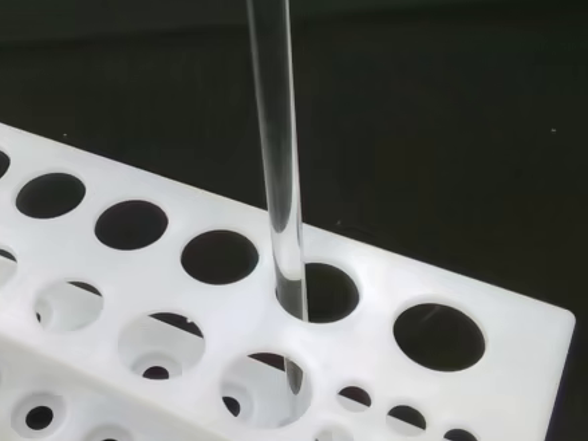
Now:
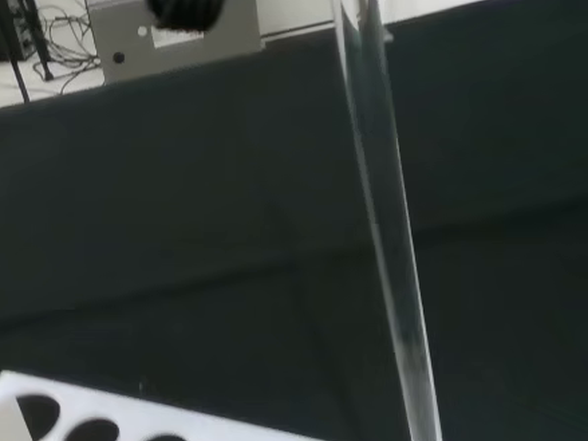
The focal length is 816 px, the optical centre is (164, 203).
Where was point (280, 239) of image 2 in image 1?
[239, 1]
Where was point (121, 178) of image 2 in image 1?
out of view
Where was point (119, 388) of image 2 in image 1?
[38, 135]
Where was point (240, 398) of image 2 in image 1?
[164, 160]
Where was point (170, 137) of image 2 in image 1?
out of view
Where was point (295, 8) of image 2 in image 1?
out of view
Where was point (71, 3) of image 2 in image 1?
out of view
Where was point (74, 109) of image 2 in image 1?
out of view
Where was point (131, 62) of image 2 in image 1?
out of view
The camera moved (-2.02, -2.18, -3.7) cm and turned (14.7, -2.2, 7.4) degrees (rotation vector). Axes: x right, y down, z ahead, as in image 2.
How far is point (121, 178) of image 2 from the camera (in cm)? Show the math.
In image 1: out of view, so can't triangulate
Estimated depth ~ 62.7 cm
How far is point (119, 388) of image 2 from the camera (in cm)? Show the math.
In image 1: (38, 135)
Lens distortion: small
With the camera's turn undone = (38, 135) rotated by (-14.7, 2.2, -7.4) degrees = (74, 360)
Parallax in x = 74 - 119 = -45 px
Pixels from centre = 74 - 164 = -90 px
Depth = (focal length * move right - pixels from centre * move ahead) / parallax = (816 * (-2.02) - (-90) * (-3.7)) / (-45) = (-1648.32 - 333) / (-45) = -1981.32 / (-45) = 44.0 cm
